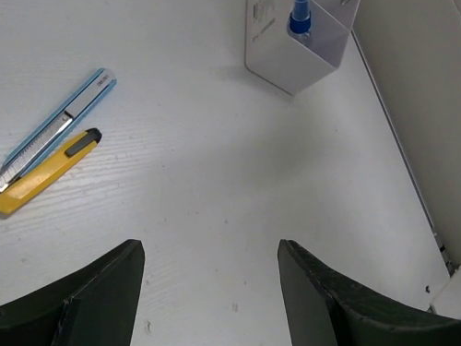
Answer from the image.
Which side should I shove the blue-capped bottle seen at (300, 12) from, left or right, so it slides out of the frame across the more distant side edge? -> Right.
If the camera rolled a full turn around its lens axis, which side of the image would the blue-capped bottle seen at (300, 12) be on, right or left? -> Right.
